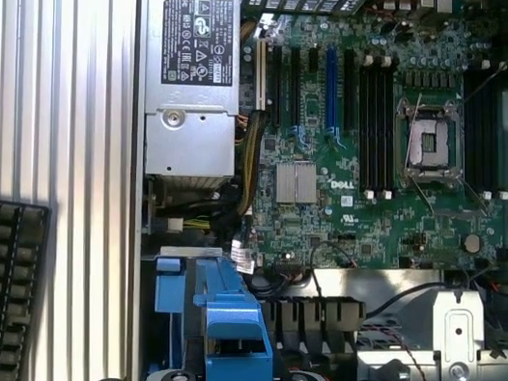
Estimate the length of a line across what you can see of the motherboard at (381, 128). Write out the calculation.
True span ~ 28.5 cm
Edges: (378, 268), (385, 14)
Span in pixels = sqrt((385 - 378)**2 + (268 - 14)**2) = 254 px
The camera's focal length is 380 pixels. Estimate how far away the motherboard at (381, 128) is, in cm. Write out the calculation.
Depth = focal length * true span / span in pixels = 380 * 28.5 / 254 = 42.6 cm
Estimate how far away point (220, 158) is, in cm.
26.4
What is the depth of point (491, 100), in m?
0.42
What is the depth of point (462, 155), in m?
0.42
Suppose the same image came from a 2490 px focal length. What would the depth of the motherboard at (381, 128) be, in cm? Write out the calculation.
Depth = focal length * true span / span in pixels = 2490 * 28.5 / 254 = 279.4 cm
